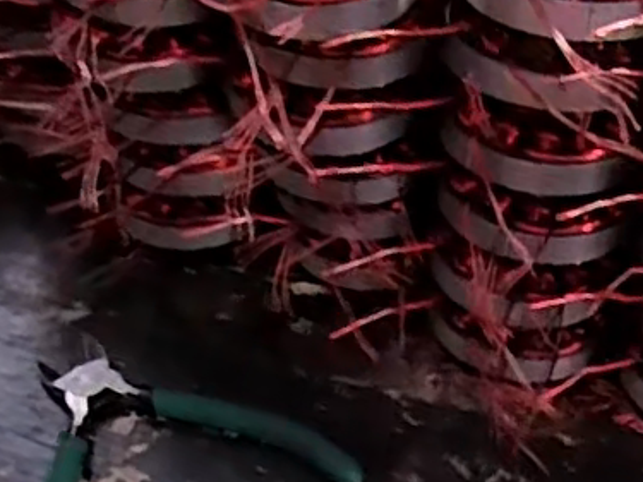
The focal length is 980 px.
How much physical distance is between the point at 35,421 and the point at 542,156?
0.809 feet

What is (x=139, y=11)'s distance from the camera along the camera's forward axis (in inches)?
16.58

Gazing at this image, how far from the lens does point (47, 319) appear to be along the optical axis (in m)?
0.483

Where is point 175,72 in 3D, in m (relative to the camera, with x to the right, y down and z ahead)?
(-0.065, -0.075, 0.440)

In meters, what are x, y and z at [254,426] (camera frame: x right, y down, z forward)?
(-0.029, 0.080, 0.430)

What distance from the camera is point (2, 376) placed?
459 millimetres

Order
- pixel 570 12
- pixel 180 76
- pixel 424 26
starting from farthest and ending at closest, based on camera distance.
pixel 180 76 → pixel 424 26 → pixel 570 12

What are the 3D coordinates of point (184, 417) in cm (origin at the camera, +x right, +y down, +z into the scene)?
(-5.9, 7.7, 43.5)

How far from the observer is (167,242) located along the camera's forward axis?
0.478 m

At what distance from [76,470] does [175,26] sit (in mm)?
192

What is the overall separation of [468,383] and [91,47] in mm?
223

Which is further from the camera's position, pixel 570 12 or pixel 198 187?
pixel 198 187

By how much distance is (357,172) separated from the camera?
1.375 ft

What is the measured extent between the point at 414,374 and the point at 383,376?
0.014 m

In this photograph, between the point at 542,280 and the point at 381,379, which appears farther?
the point at 381,379

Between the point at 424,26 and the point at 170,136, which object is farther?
the point at 170,136

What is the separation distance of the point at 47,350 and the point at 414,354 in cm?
17.1

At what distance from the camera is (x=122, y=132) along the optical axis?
17.33 inches

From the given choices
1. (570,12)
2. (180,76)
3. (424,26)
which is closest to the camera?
(570,12)

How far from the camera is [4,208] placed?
1.752 ft

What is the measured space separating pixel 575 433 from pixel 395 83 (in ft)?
0.561

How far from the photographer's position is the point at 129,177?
1.536 feet

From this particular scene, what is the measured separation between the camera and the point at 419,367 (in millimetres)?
455
